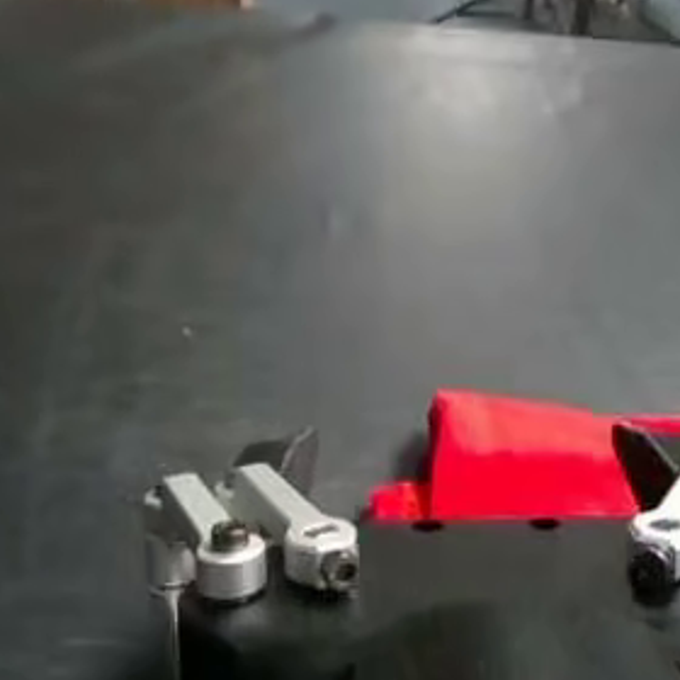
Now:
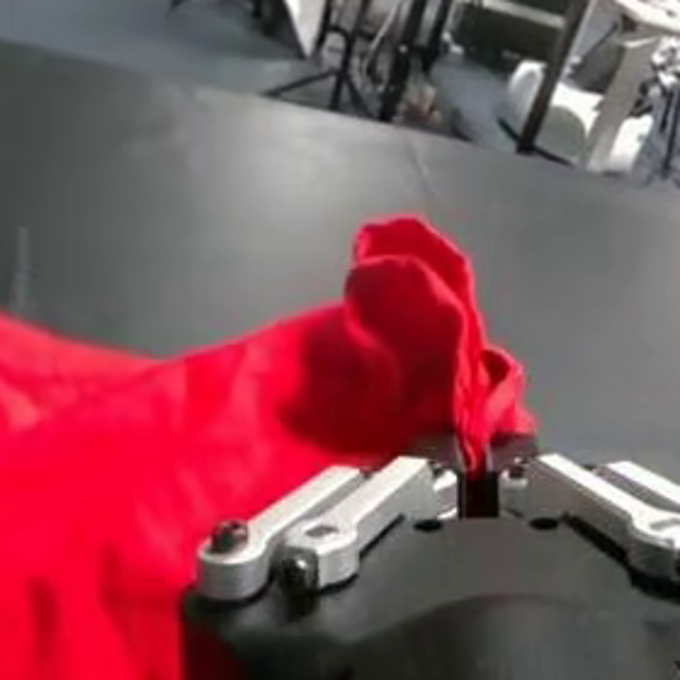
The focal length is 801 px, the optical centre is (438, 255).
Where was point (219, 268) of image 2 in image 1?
out of view
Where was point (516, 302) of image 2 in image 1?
out of view
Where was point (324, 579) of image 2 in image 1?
moved
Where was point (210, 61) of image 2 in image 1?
out of view
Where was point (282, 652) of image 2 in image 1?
on the gripper
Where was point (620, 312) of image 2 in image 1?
out of view
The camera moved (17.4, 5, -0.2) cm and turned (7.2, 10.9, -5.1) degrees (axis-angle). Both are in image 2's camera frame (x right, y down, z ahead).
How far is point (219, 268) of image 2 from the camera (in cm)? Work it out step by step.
Same point in image 1: out of view, so can't triangulate
Estimated depth ≈ 40.9 cm
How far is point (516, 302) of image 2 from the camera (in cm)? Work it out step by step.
Same point in image 1: out of view, so can't triangulate
Estimated depth ≈ 47.8 cm
